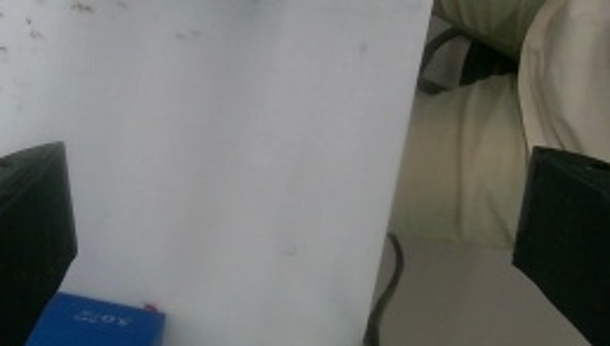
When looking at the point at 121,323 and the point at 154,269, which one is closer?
the point at 121,323

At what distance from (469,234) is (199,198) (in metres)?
0.277

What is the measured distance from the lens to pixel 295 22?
337 mm

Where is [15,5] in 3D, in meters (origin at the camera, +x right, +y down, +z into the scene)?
(-0.194, -0.112, 0.315)

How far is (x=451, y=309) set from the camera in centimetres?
109.3

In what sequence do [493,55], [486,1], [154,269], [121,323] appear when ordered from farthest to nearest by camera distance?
[493,55] → [486,1] → [154,269] → [121,323]

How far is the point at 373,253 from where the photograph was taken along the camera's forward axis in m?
0.357

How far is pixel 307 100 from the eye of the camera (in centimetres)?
34.3

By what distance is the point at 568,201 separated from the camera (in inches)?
3.41

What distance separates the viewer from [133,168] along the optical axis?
0.333 m

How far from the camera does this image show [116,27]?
1.061 feet

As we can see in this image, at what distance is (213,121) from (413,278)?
2.711 feet

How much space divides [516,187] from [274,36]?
265 millimetres

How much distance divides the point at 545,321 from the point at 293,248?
94.3 centimetres

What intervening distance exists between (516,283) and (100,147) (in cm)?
98.4

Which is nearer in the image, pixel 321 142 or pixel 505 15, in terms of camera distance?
pixel 321 142

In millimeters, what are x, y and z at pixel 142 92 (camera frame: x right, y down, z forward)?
(-109, -53, 329)

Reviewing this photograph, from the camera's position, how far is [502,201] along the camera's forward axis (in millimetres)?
476

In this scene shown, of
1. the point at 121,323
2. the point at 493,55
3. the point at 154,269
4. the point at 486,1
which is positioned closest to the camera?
the point at 121,323

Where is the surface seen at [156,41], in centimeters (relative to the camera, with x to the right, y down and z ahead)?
(-9.9, -8.8, 32.7)

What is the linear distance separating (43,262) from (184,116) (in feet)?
0.857

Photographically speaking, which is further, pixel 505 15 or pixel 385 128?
pixel 505 15

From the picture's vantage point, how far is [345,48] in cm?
34.3
